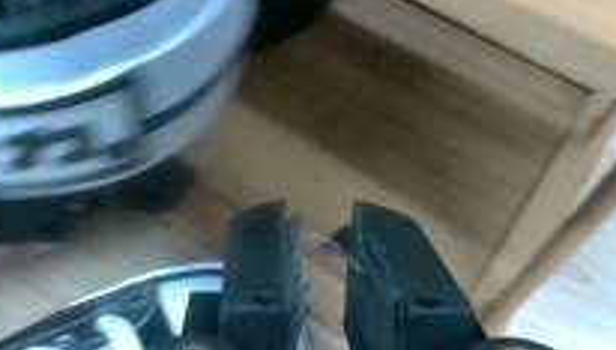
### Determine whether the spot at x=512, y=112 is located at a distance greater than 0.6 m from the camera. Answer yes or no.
No.

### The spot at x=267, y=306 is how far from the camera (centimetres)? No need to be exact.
8 cm.

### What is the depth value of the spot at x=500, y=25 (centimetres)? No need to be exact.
14 cm.

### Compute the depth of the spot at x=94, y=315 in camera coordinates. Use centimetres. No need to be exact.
23 cm.

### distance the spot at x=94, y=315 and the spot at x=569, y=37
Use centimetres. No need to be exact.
18 cm.

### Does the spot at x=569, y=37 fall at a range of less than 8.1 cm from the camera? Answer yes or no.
No.

